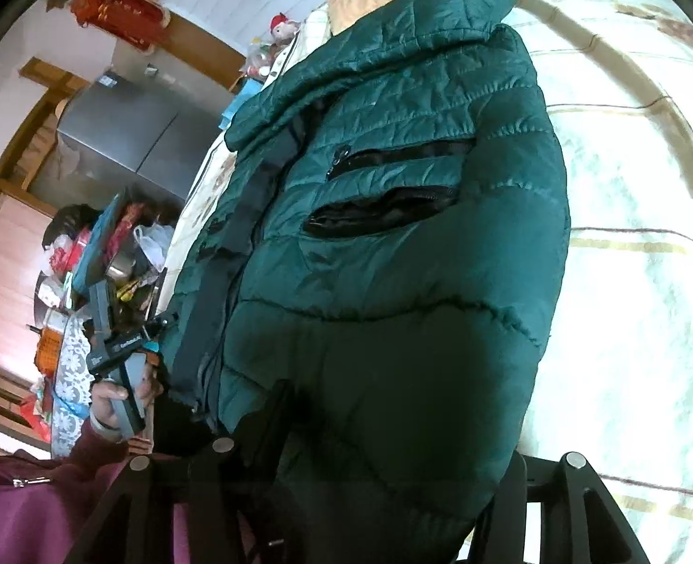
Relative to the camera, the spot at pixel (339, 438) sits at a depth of 9.7 cm.
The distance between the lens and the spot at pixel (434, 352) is 8.5 cm.
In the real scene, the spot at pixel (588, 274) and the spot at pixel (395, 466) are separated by 10.2 cm, point to point.
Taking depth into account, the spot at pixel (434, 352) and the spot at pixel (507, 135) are 10.4 cm apart.
